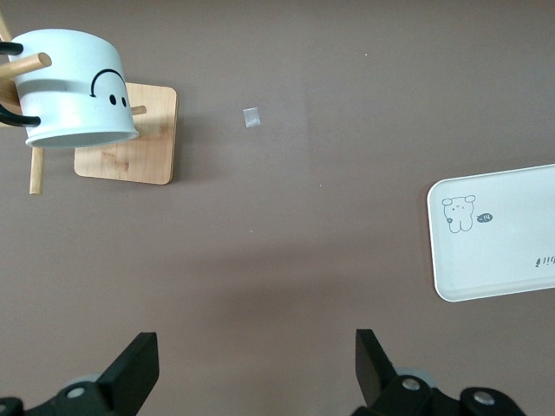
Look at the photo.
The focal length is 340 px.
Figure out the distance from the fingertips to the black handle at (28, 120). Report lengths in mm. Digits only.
250

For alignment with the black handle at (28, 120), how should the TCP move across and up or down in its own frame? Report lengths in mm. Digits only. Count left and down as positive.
(188, -125)

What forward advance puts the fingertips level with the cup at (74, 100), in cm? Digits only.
12.4

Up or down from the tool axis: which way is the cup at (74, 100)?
up

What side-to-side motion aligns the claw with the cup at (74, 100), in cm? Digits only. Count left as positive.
16.0

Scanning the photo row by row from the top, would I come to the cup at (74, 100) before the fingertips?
yes

